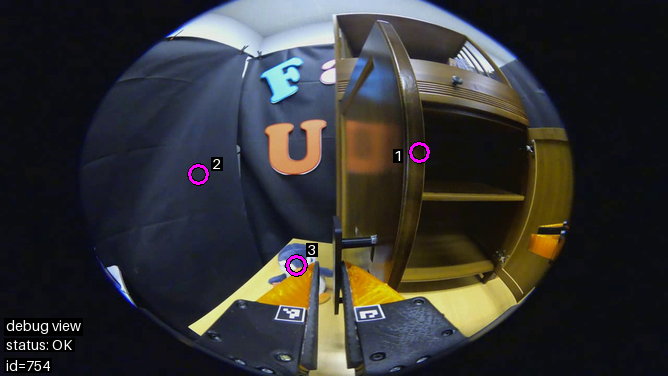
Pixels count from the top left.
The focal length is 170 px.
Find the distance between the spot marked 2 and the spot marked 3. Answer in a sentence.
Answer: The distance separating the spot marked 2 and the spot marked 3 is roughly 54.8cm.
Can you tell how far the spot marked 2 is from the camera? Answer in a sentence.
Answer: The picture puts the spot marked 2 at a depth of 49.9cm.
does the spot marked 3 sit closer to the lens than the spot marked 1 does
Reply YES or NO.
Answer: NO
